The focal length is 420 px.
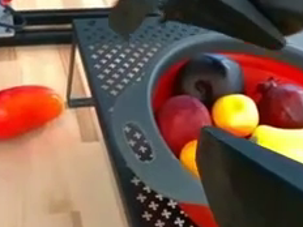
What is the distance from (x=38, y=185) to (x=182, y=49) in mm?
243

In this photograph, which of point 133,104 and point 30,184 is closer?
point 133,104

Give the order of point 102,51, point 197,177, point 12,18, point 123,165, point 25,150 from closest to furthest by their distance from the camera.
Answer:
point 197,177
point 123,165
point 102,51
point 25,150
point 12,18

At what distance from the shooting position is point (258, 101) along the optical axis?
1.156 ft

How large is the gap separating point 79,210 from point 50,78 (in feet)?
0.718

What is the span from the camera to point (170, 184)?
27.1 cm

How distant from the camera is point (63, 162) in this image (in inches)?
20.59

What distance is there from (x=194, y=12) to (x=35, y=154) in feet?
1.027

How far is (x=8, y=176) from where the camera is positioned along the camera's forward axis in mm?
489

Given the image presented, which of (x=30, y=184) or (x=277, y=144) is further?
(x=30, y=184)

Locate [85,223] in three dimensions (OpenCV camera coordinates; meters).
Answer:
(-0.074, 0.121, 0.476)

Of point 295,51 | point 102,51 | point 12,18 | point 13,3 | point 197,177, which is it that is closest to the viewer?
point 197,177

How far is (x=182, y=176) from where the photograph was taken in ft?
0.904

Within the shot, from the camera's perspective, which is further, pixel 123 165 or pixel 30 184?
pixel 30 184

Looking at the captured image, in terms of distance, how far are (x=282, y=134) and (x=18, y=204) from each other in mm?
298

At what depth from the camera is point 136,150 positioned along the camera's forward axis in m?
0.284

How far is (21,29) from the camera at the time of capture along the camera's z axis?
2.141ft

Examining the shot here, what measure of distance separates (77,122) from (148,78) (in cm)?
26.1

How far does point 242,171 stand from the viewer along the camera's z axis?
0.094 meters

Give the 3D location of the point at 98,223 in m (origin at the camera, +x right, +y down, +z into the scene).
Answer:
(-0.060, 0.122, 0.480)

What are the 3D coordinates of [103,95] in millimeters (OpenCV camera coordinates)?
(-49, -18, 427)

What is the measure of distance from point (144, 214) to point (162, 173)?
0.084m

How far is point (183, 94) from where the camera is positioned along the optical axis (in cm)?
32.3
